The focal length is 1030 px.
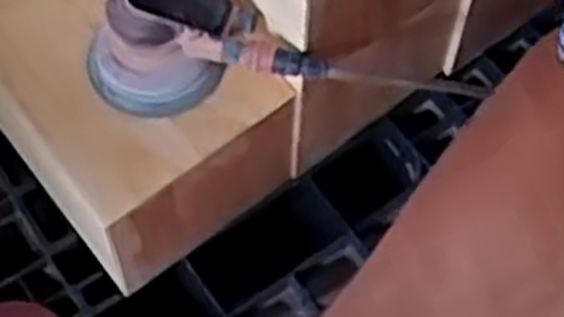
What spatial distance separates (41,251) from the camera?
3.194 ft

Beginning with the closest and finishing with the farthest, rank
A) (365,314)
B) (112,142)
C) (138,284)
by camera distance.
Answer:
(365,314), (112,142), (138,284)

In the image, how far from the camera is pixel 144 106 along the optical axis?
2.777ft

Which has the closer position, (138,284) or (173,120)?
(173,120)

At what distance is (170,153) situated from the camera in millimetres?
836

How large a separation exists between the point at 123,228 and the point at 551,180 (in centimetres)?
49.1

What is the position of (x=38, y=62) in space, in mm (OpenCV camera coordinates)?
(-215, -84, 895)

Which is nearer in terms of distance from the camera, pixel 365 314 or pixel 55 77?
pixel 365 314

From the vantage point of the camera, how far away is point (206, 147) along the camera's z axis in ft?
2.75

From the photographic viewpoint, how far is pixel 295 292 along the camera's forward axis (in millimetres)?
956

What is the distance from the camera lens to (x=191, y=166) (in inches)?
32.67

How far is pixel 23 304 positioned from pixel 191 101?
258mm

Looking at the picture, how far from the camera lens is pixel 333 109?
3.055 feet

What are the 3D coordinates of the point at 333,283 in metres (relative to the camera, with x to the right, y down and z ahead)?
(0.052, 0.127, 1.072)

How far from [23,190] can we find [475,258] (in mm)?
679

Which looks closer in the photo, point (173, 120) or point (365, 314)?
point (365, 314)

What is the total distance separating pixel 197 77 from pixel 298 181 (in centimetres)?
20.0

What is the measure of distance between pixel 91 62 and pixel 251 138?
0.500 ft

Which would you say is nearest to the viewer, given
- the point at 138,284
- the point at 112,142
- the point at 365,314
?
the point at 365,314

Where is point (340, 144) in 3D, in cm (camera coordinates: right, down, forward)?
(5.7, -1.4, 100.7)

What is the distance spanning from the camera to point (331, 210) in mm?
984

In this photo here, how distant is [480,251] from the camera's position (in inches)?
15.67

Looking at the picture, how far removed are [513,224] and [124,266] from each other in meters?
0.54
